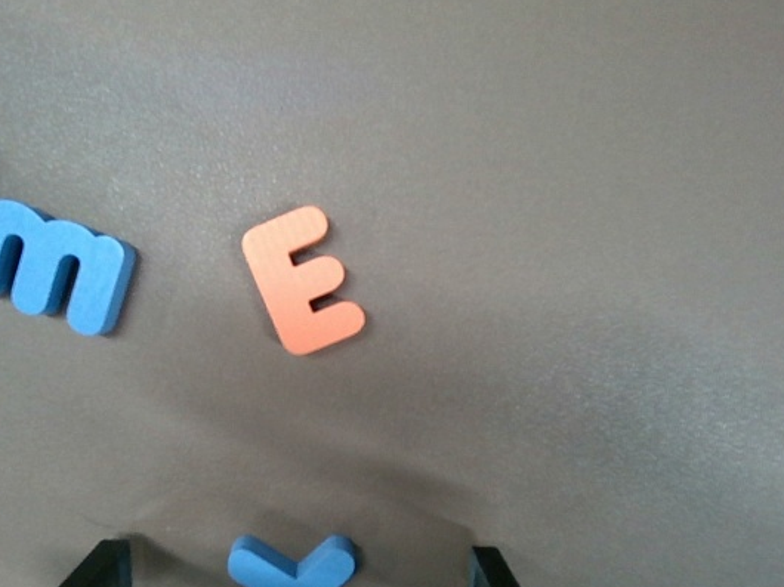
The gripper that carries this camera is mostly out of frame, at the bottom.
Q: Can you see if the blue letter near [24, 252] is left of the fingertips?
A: Yes.
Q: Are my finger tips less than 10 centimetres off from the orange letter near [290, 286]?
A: Yes.
